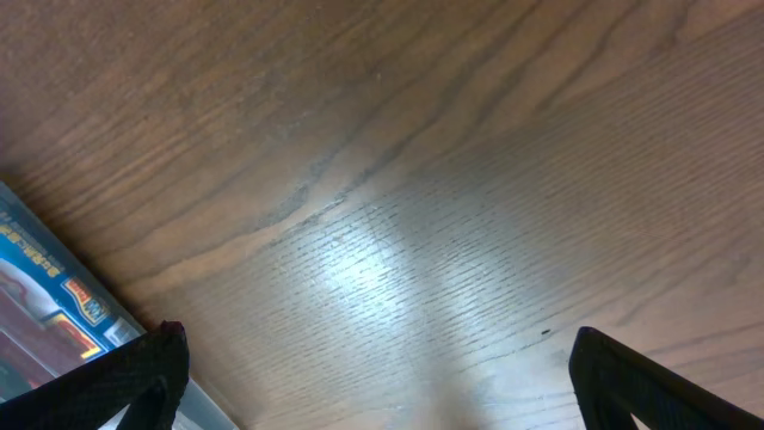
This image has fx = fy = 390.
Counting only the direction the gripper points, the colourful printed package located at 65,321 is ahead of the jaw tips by 12.0 centimetres.
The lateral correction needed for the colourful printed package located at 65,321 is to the left.
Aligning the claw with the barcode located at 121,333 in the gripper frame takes 17.4 centimetres left and 11.0 centimetres down.
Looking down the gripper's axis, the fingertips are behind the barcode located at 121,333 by 12.9 centimetres.
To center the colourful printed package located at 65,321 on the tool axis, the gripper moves 20.0 centimetres left and 9.3 centimetres down.
